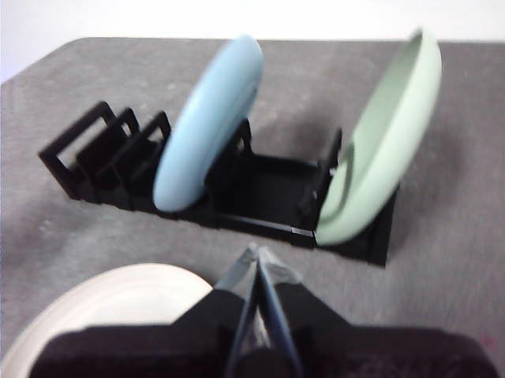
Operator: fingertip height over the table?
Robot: 192mm.
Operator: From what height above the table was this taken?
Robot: 303mm.
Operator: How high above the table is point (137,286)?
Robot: 16mm.
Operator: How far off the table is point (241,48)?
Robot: 178mm.
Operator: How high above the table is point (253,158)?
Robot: 17mm.
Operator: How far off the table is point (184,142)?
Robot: 143mm.
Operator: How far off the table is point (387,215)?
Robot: 71mm.
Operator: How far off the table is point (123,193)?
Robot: 22mm.
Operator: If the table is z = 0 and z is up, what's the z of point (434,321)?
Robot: 0mm.
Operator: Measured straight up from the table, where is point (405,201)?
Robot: 0mm.
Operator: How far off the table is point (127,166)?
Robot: 53mm.
